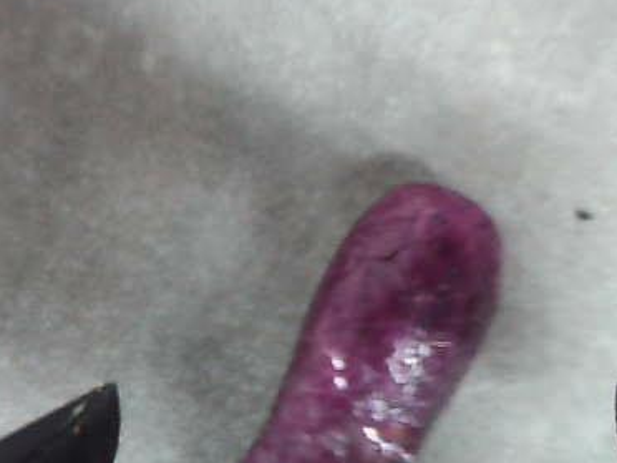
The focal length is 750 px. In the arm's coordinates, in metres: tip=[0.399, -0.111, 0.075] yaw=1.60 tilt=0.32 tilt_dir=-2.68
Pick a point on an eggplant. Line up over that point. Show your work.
Eggplant: pixel (359, 419)
Where the gripper would land: (388, 370)
Offset right in the image ≈ -0.006 m
Offset up in the image ≈ -0.011 m
Image right, in the arm's axes = (cos(yaw), sin(yaw)) = (cos(1.60), sin(1.60)) = (-0.029, 1.000)
Image up, in the arm's axes = (-sin(yaw), cos(yaw)) = (-1.000, -0.029)
Move = offset right · image right + offset up · image up = -0.006 · (-0.029, 1.000) + (-0.011) · (-1.000, -0.029) = (0.011, -0.006) m
New position = tip + move = (0.399, -0.111) + (0.011, -0.006) = (0.410, -0.117) m
Length of the move = √(0.011² + (-0.006)²) = 0.013 m
Lined up already (within 0.02 m)? 0.013 < 0.02, so yes
